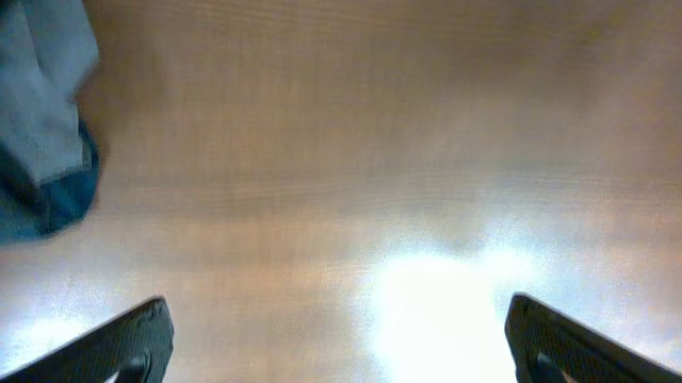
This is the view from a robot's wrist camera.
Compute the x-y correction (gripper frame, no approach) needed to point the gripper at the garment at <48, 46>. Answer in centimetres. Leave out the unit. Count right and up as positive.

[-19.0, 5.9]

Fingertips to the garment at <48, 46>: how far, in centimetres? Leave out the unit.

26.2

